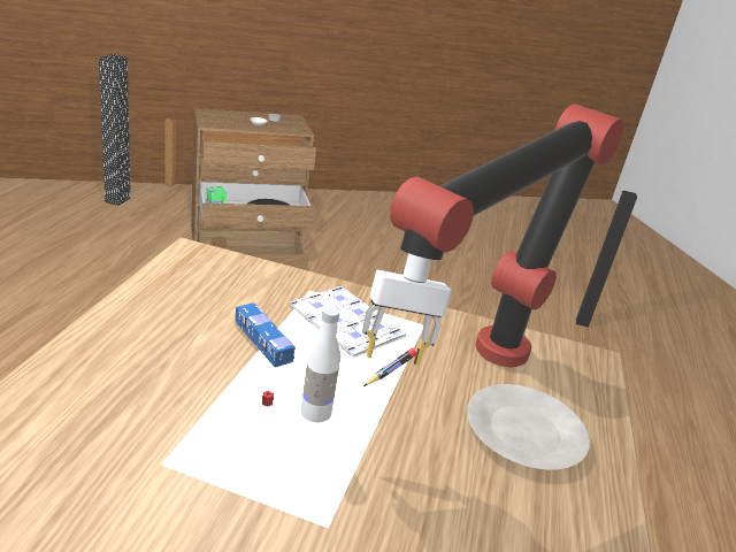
- the book seen at (347, 320) z distance from camera (m): 1.55
- the bottle seen at (322, 369) depth (from camera) (m): 1.19
- range to the box seen at (265, 335) (m): 1.40
- the plate seen at (528, 427) depth (m): 1.33
- measured depth of pixel (327, 389) (m): 1.22
